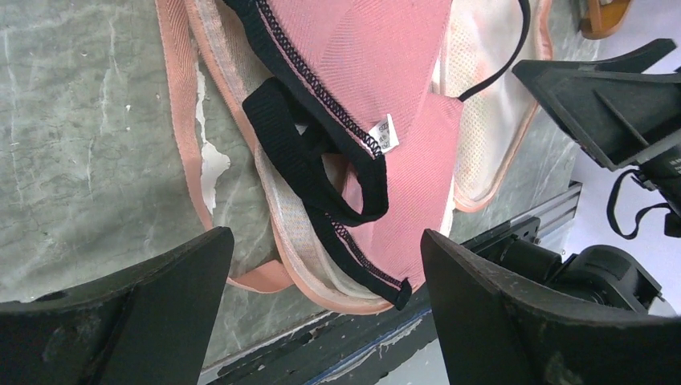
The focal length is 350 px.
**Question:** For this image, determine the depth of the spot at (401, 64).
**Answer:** Approximately 19.2 centimetres

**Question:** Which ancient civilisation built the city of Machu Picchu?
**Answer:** Machu Picchu was built by the Inca civilisation.

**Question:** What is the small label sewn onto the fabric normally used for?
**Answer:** It is normally used to provide information such as the brand, size or care instructions.

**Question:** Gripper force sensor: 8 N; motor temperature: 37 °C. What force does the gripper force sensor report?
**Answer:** The gripper force sensor reports 8 N.

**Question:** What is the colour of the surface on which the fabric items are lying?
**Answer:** The surface is grey.

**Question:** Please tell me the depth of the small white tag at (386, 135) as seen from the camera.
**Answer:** Approximately 17.2 centimetres

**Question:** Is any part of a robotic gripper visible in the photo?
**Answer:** Yes, it is.

